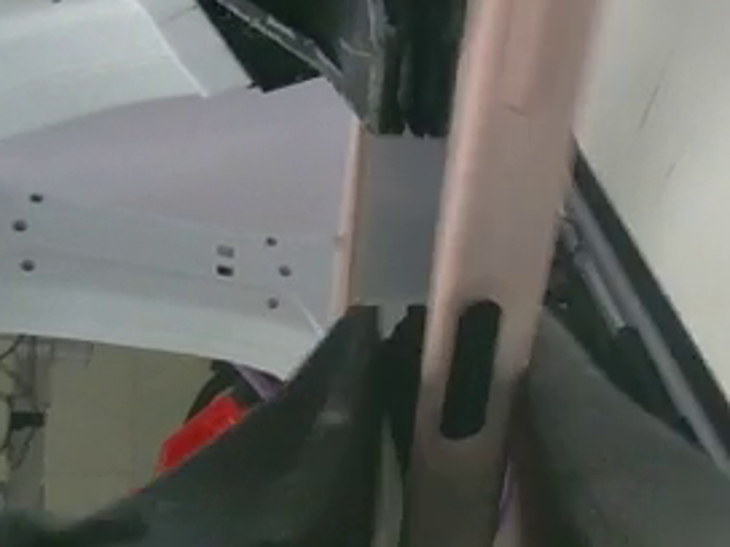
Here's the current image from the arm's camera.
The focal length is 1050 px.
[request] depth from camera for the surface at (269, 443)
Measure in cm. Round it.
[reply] 10
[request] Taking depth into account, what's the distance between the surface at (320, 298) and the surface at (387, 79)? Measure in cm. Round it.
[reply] 39
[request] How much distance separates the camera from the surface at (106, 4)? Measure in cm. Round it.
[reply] 32
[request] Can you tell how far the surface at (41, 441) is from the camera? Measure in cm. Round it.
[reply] 99
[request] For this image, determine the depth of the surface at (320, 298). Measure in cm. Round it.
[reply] 52
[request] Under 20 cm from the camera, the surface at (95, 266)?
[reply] No.
